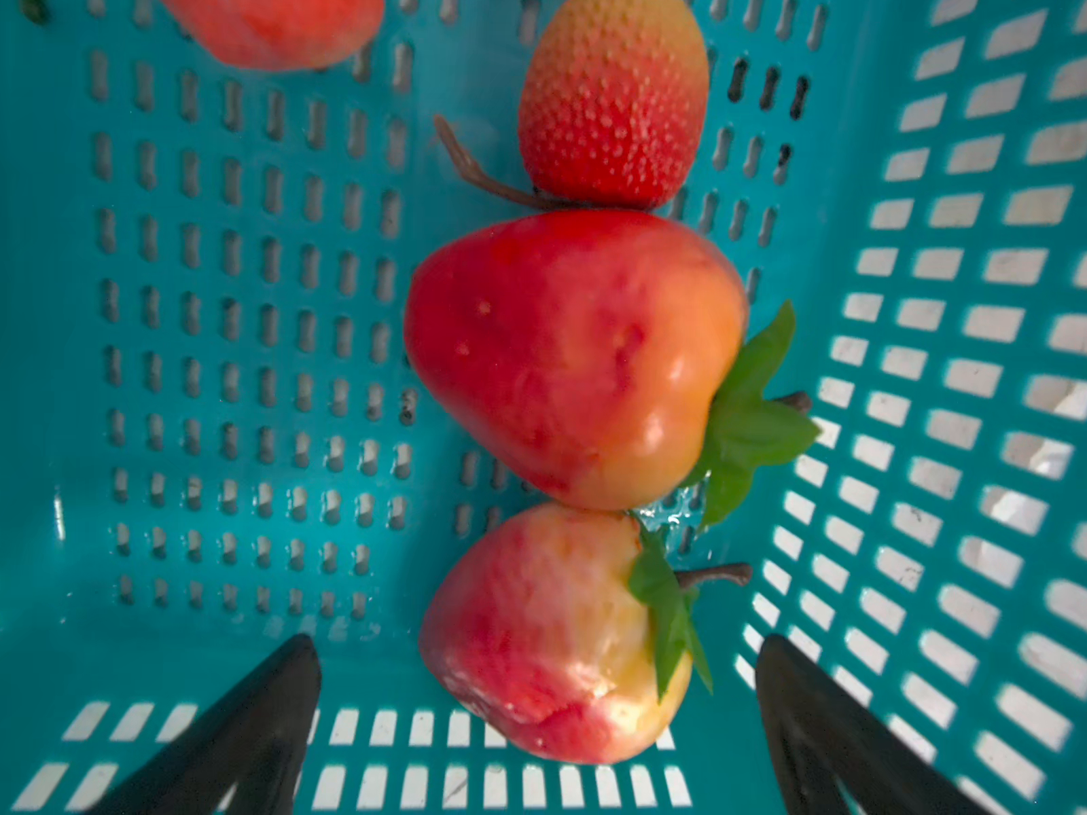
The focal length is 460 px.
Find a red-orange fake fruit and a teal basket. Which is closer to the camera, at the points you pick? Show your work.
Red-orange fake fruit: at (615, 92), depth ≈ 8.6 cm
Teal basket: at (194, 477), depth ≈ 12.3 cm
Compare the depths: 8.6 < 12.3
Answer: red-orange fake fruit
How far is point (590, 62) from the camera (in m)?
0.085
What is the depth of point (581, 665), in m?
0.095
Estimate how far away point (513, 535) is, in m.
0.105
